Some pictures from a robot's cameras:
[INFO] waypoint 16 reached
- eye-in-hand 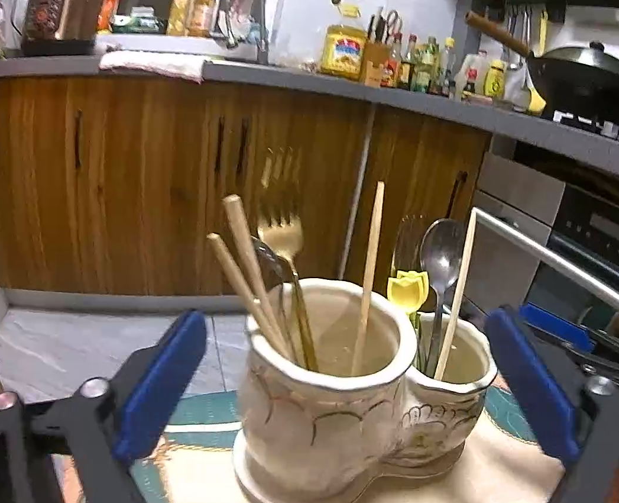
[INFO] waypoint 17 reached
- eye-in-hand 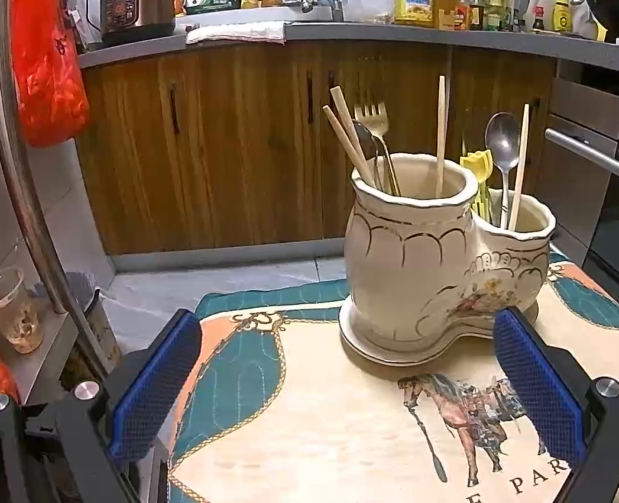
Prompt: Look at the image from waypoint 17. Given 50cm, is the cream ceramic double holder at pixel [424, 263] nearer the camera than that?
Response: yes

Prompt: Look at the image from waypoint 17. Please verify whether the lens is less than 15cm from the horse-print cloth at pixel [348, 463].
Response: no

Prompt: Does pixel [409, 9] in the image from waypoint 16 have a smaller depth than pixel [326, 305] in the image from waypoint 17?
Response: no

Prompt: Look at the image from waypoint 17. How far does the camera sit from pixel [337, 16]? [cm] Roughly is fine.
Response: 121cm

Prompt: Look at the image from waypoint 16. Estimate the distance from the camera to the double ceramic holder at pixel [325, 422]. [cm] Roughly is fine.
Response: 16cm

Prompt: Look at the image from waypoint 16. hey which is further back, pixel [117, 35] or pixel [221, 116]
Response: pixel [117, 35]

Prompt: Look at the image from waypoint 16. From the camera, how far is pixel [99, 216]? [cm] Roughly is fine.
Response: 91cm

